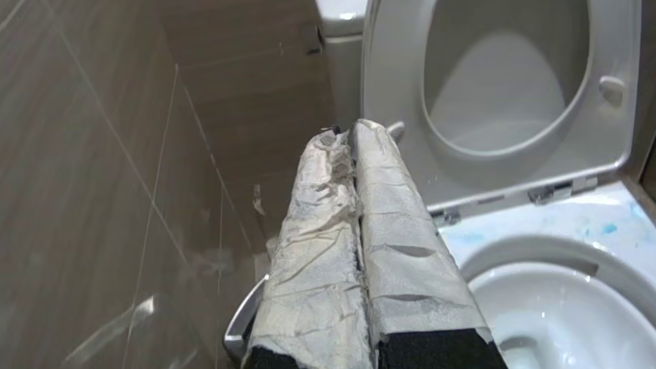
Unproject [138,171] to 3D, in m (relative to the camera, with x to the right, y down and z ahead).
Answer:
(-0.250, -0.018, 0.641)

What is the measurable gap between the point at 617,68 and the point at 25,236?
2.320 feet

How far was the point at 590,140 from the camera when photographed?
712 mm

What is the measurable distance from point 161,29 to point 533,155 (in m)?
0.637

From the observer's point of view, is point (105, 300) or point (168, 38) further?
point (168, 38)

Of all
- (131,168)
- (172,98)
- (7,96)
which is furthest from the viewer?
(172,98)

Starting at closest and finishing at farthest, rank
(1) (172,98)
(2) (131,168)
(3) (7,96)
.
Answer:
1. (3) (7,96)
2. (2) (131,168)
3. (1) (172,98)

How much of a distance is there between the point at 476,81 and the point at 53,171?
0.530 metres

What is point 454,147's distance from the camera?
0.693 m

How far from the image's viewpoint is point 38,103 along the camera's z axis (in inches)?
16.75

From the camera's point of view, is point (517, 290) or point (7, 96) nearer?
point (7, 96)

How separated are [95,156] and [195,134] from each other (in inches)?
18.07

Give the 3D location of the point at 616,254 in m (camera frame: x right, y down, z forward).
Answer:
(0.389, 0.095, 0.697)

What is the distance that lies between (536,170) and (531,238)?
0.327ft

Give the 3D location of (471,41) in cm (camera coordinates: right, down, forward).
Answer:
(18.2, -18.3, 64.2)

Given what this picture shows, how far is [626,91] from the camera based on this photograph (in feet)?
2.248

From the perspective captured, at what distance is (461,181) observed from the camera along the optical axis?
2.373 feet

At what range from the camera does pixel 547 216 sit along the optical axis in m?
0.748

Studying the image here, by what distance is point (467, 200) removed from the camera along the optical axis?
743 mm

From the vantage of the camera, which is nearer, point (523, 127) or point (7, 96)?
point (7, 96)

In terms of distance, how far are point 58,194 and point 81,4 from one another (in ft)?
0.809

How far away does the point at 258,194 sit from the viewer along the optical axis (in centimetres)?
118.8

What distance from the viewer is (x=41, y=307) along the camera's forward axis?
38.4cm
